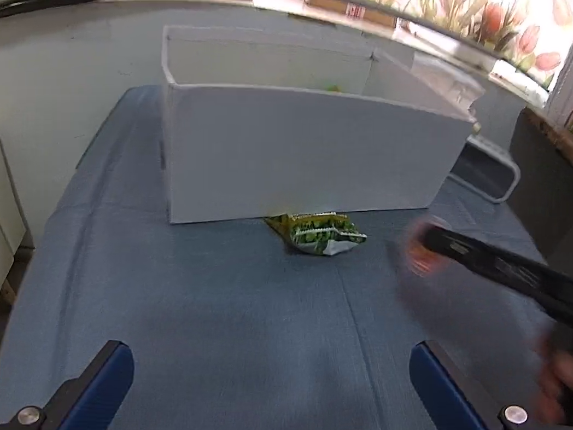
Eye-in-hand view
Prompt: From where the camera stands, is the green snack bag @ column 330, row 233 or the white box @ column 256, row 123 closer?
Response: The closer one is the white box.

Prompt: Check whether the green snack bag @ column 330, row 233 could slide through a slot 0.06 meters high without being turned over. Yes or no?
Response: yes

